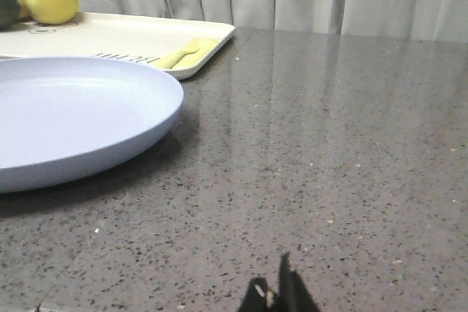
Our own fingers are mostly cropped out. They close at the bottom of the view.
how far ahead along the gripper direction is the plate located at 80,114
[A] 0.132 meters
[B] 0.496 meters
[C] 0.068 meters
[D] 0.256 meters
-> [D]
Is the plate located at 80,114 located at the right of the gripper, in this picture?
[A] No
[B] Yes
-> [A]
